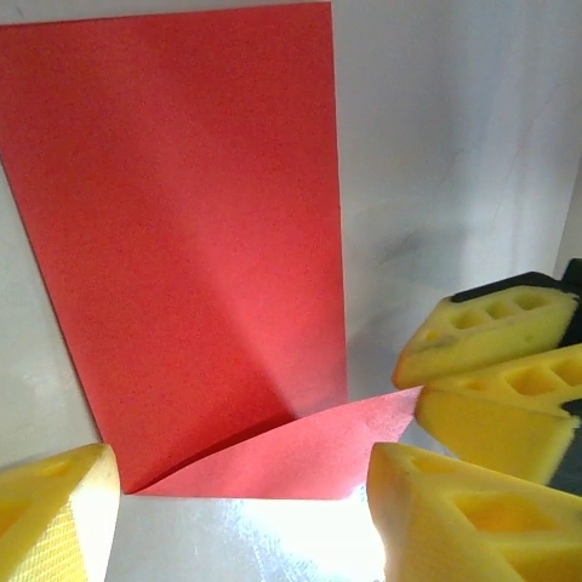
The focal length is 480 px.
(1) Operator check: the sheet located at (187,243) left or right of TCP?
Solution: Left.
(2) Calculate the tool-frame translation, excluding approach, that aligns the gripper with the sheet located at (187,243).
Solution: Left by 13 mm; up by 33 mm.
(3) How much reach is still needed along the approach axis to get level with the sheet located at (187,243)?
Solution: 38 mm.
